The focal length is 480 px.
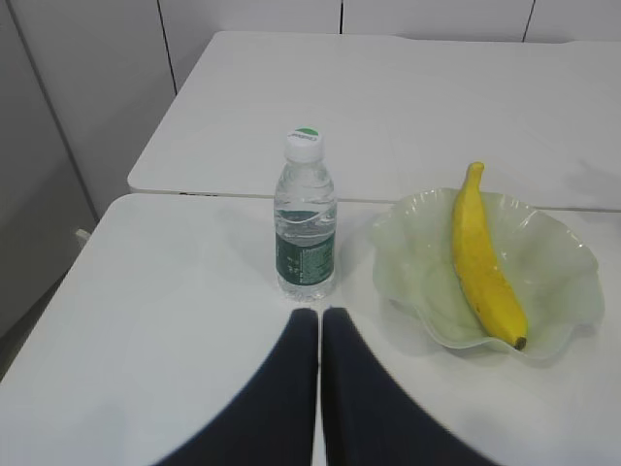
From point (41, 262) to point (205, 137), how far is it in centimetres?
83.5

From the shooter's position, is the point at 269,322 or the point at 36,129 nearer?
the point at 269,322

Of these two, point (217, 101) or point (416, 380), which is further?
point (217, 101)

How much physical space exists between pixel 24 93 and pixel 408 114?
36.20 inches

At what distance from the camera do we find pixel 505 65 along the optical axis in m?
0.939

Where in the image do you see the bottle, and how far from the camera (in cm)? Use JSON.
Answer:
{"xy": [306, 228], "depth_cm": 41.5}

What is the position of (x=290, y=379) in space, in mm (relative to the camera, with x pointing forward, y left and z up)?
(84, 4, -29)

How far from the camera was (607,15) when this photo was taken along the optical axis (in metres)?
1.003

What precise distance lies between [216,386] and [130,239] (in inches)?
8.84

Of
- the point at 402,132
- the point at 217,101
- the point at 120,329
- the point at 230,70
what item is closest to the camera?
the point at 120,329

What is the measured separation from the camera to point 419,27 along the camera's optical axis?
104.2 centimetres

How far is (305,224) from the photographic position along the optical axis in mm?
413

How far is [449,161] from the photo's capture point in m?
0.684

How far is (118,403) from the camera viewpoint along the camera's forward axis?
396mm

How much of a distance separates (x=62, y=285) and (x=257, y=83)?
0.518 meters

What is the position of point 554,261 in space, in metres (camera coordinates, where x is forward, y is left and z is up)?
(0.478, -0.241, -0.044)

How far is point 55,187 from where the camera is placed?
129.6 cm

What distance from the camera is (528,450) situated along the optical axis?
368mm
